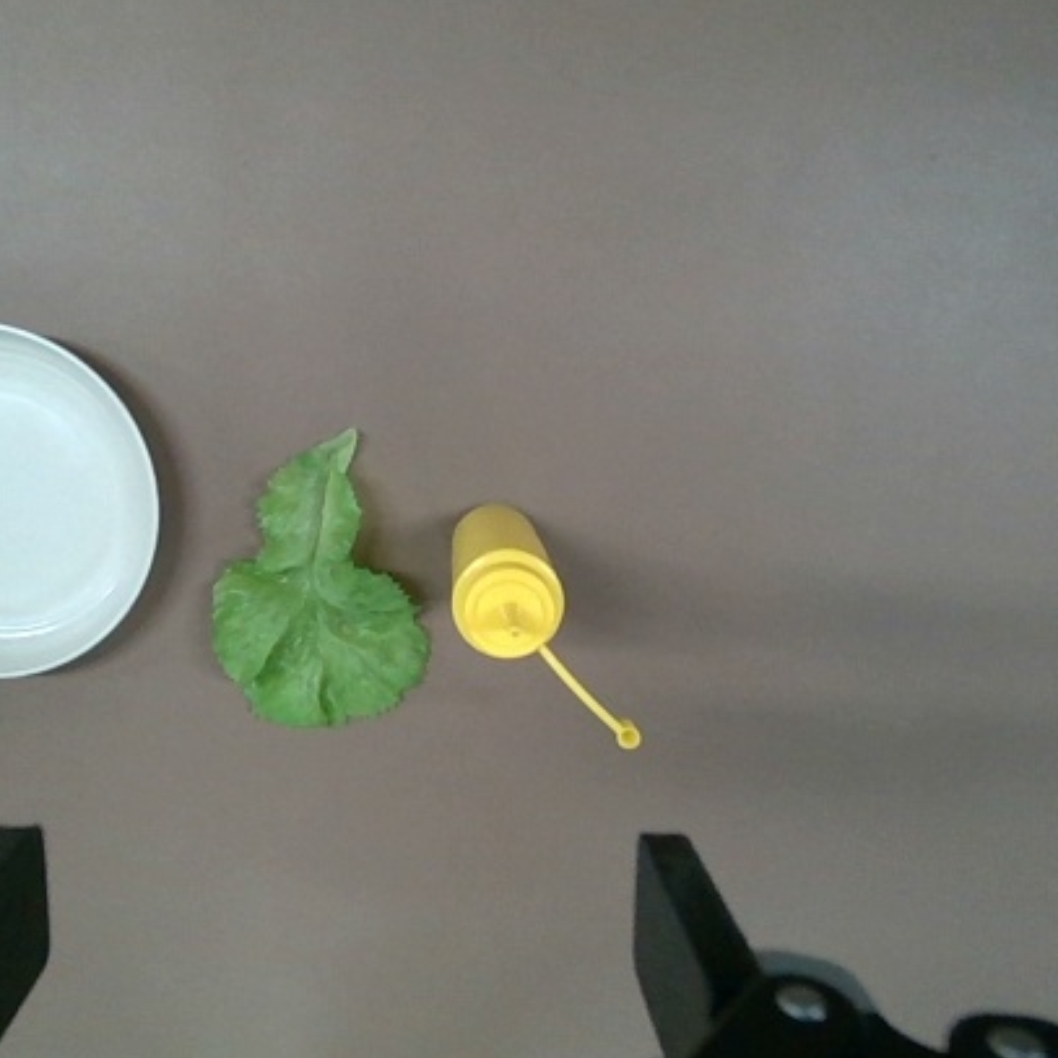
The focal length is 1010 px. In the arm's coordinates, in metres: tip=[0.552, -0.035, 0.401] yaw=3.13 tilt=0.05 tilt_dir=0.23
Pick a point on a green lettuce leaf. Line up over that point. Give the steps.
Green lettuce leaf: at (321, 640)
Spot straight below the gripper: (423, 505)
Offset right in the picture ≈ -0.058 m
Offset up in the picture ≈ -0.075 m
Picture right, in the arm's axes = (cos(yaw), sin(yaw)) = (cos(3.13), sin(3.13)) = (-1.000, 0.012)
Picture up, in the arm's axes = (-sin(yaw), cos(yaw)) = (-0.012, -1.000)
Move = offset right * picture right + offset up * picture up = -0.058 * (-1.000, 0.012) + (-0.075) * (-0.012, -1.000) = (0.059, 0.074) m
New position = tip + move = (0.552, -0.035) + (0.059, 0.074) = (0.611, 0.039) m
Length of the move = sqrt(0.059^2 + 0.074^2) = 0.095 m
Lined up before the move (within 0.02 m)? 0.095 >= 0.02, so no
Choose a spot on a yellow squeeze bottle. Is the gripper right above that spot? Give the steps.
Yellow squeeze bottle: at (505, 588)
Spot straight below the gripper: (423, 505)
Offset right in the picture ≈ 0.038 m
Offset up in the picture ≈ -0.014 m
Picture right, in the arm's axes = (cos(yaw), sin(yaw)) = (cos(3.13), sin(3.13)) = (-1.000, 0.012)
Picture up, in the arm's axes = (-sin(yaw), cos(yaw)) = (-0.012, -1.000)
Move = offset right * picture right + offset up * picture up = 0.038 * (-1.000, 0.012) + (-0.014) * (-0.012, -1.000) = (-0.038, 0.014) m
New position = tip + move = (0.552, -0.035) + (-0.038, 0.014) = (0.514, -0.021) m
Length of the move = sqrt((-0.038)^2 + 0.014^2) = 0.040 m
Lined up (within 0.02 m)? 0.040 >= 0.02, so no
